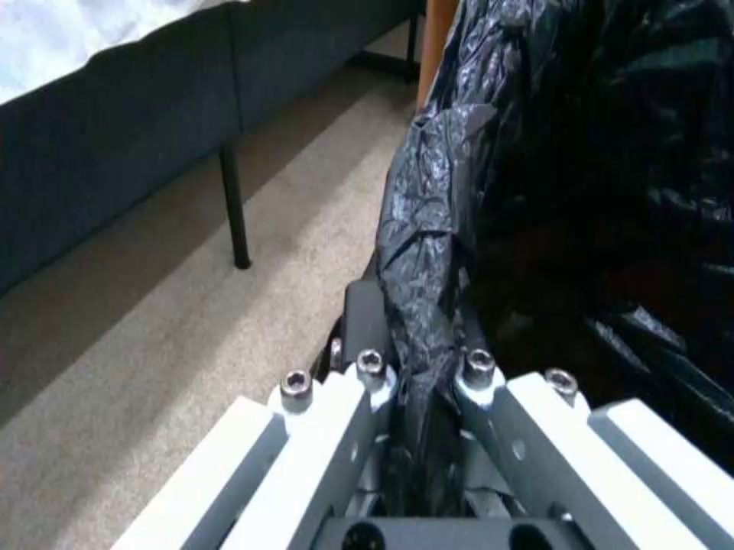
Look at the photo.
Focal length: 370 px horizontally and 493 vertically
Please tell me the depth of pixel [314, 201] as seen from the camera. Answer: Close to 0.824 meters.
Please tell me the depth of pixel [72, 49] as seen from the camera. Answer: Close to 0.267 meters.
Please tell me the depth of pixel [115, 310] as seen from the camera. Answer: Close to 0.588 meters.
Please tell me the depth of pixel [378, 108] as seen from the camera. Answer: Close to 1.190 meters.
Please tell me the depth of pixel [482, 153] as seen from the camera. Answer: Close to 0.132 meters.
